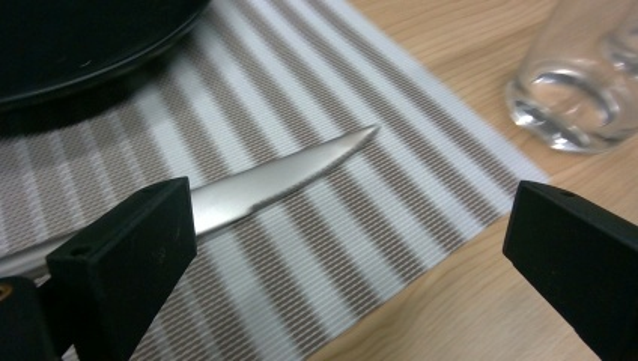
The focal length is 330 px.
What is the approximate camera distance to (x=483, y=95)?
184 mm

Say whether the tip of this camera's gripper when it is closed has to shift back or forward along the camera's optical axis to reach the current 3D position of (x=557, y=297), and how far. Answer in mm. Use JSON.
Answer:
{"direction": "back", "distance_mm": 41}

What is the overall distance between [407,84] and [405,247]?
97 mm

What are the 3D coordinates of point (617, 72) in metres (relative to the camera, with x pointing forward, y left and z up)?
(0.185, -0.170, 0.062)

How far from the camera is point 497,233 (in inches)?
5.44

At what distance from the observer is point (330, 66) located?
0.19 m

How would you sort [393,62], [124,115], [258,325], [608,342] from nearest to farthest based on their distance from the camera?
[608,342], [258,325], [124,115], [393,62]

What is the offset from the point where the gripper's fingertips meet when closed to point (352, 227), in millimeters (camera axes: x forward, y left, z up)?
(21, -4, -12)

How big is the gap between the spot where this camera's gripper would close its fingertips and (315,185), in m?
0.03

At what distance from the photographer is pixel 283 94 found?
0.17 meters

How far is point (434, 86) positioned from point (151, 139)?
0.15 metres

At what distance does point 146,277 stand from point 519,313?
0.416 feet

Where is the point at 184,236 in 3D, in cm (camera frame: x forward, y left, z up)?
(8.2, 3.4, -1.4)

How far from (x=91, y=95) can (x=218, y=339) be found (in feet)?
0.45

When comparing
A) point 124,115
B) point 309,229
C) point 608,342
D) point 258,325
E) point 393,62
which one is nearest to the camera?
point 608,342

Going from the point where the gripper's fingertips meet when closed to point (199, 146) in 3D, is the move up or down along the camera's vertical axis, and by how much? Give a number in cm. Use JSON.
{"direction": "up", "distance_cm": 2.3}

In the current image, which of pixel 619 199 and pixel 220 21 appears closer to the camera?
pixel 619 199

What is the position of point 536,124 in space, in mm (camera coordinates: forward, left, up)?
(171, -115, 30)

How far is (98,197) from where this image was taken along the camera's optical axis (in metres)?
0.13

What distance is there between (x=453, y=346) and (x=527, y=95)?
142 mm

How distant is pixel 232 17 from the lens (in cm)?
20.6

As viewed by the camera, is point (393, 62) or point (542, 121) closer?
point (542, 121)

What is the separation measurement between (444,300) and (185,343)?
9.3 cm

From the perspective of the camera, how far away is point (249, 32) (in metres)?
0.20

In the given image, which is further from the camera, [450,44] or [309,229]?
[450,44]

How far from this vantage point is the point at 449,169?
0.15 m

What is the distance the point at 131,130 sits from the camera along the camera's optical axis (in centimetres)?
15.3
